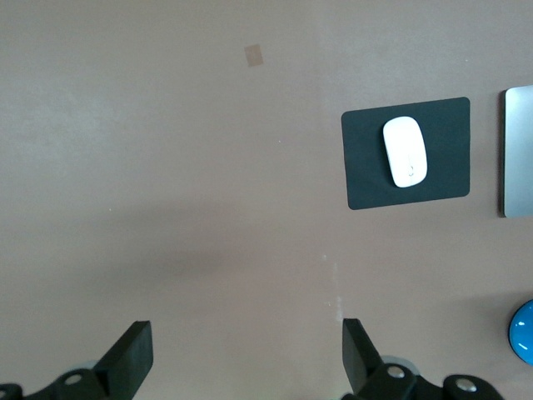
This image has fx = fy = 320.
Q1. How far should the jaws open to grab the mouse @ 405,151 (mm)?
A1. 59 mm

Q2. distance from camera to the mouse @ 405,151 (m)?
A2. 0.507 m

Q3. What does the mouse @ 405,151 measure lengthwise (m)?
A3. 0.112 m

